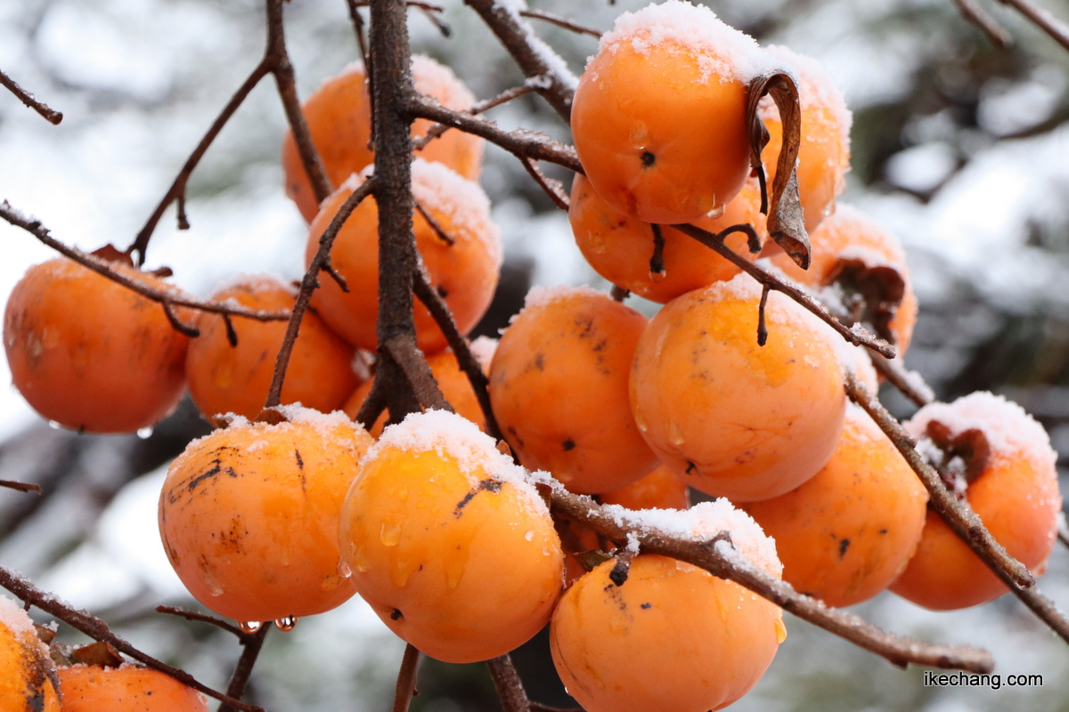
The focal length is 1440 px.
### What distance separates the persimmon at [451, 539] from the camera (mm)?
401 millimetres

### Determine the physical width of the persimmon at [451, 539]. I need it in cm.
7.1 centimetres

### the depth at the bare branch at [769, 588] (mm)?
364 millimetres

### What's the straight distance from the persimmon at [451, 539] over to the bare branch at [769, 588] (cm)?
9.0 centimetres

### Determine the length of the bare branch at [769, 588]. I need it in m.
0.119 metres

